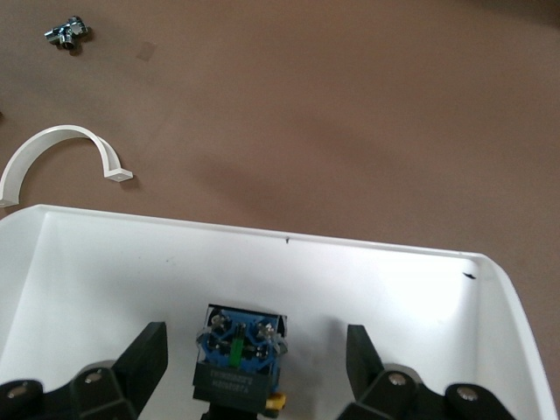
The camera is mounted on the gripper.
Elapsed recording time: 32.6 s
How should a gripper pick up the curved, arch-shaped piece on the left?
Grip it gently across its thin band and avoid squeezing its open ends together.
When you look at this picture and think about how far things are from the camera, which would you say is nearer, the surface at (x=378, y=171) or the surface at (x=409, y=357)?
the surface at (x=409, y=357)
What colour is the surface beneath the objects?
Brown
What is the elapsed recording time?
32.6 s
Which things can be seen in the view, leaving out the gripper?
A large bin, a curved strip, a small shiny metal fitting and a blue-and-black electrical part
